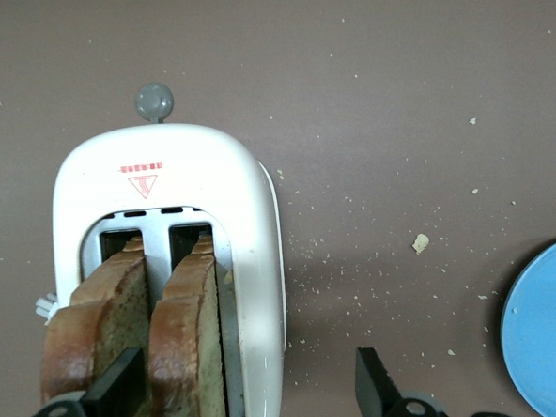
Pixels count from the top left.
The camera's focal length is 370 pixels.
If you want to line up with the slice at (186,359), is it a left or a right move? left
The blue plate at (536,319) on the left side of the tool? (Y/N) N
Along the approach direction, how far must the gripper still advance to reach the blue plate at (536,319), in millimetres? 191 millimetres
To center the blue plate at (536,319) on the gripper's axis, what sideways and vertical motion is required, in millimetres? 272 millimetres right, 56 millimetres down
